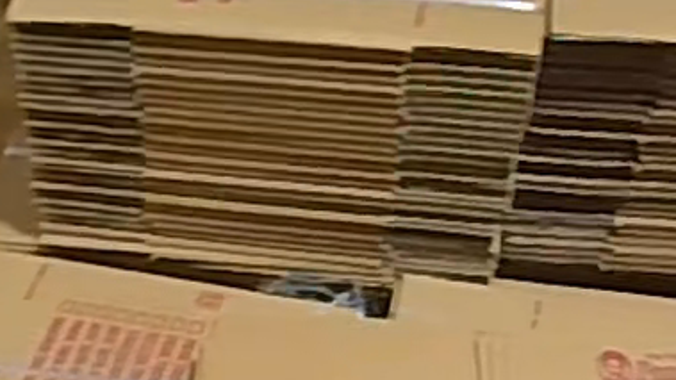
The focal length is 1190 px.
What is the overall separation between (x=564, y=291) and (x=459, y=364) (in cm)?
14.6

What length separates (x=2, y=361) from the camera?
2.495 ft

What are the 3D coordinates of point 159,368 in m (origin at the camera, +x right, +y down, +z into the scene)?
(-0.113, 0.113, 0.752)

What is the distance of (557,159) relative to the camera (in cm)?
73.8

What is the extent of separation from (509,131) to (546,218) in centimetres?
9.2

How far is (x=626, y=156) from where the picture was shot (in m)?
0.73

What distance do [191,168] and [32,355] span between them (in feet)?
0.52

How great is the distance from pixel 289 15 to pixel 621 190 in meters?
0.24

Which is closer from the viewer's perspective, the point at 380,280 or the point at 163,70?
the point at 163,70

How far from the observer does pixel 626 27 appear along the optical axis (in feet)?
2.21

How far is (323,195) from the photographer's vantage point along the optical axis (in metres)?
0.77

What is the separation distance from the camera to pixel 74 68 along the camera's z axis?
2.368ft

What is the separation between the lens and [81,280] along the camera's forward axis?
2.648ft

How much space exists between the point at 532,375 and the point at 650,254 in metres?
0.17

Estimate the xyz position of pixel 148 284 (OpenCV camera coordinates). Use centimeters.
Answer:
(-12.7, 6.4, 80.1)

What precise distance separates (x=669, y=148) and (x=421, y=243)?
0.554 ft

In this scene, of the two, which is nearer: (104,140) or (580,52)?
(580,52)

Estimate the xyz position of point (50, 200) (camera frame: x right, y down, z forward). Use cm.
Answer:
(-19.2, 0.7, 80.1)

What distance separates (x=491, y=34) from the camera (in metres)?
0.68

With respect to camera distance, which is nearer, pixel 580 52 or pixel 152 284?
pixel 580 52

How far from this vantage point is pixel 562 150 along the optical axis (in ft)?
2.40
